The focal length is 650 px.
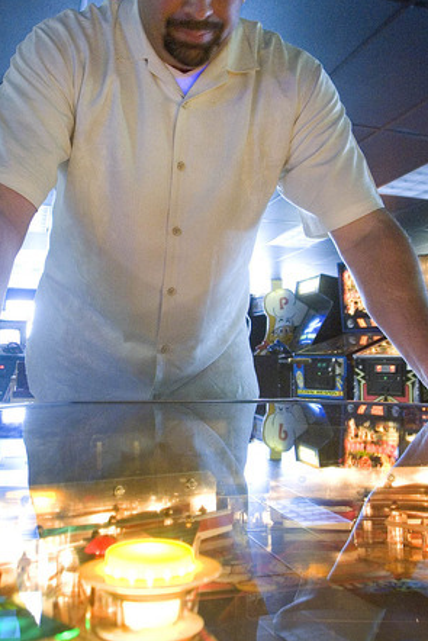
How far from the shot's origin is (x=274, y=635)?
0.25 m

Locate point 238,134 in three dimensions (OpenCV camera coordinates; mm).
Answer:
(50, -381, 1328)

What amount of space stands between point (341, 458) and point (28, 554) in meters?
0.45

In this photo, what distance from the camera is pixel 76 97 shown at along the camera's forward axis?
49.2 inches

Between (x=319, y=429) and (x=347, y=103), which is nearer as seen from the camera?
(x=319, y=429)

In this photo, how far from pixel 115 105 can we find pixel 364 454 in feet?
2.80

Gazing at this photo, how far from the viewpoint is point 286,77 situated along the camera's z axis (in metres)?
1.37

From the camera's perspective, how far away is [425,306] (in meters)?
1.19

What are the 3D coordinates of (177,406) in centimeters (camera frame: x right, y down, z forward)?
(-6, 15, 112)

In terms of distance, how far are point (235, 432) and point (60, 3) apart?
9.20ft

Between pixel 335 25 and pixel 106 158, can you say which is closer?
pixel 106 158

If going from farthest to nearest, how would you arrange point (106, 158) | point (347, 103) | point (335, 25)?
1. point (347, 103)
2. point (335, 25)
3. point (106, 158)

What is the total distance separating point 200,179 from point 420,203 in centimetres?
554

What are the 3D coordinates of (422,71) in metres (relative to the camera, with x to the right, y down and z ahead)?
(1.18, -1.40, 3.67)

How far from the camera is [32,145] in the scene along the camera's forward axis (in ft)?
3.80

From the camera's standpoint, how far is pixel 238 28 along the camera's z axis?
1404mm

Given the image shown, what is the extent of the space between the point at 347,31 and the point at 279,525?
327 cm

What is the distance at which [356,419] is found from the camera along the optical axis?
1099mm

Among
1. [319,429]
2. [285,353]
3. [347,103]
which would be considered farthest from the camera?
[285,353]

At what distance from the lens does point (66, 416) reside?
955 mm

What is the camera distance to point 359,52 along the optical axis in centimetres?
345

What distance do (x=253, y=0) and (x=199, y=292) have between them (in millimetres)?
2257

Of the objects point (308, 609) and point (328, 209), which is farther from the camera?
point (328, 209)
